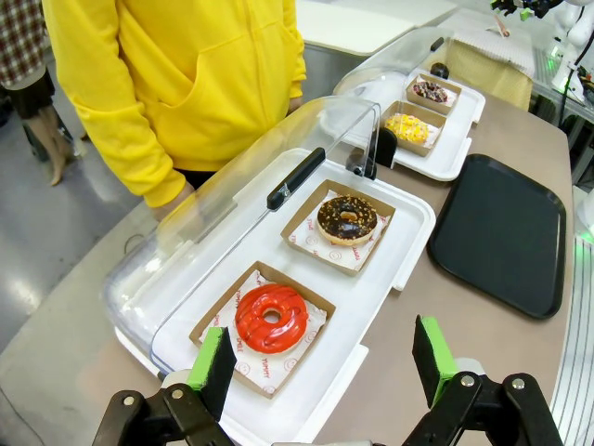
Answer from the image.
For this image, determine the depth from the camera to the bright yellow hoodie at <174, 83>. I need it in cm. around 47.2 cm
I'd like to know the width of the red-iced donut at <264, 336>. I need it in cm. around 8.9 cm
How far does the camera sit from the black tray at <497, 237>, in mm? around 528 mm
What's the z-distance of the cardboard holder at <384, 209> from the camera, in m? around 0.539 m
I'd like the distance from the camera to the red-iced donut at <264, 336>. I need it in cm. around 38.4 cm
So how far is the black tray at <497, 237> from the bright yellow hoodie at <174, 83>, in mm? around 607 mm
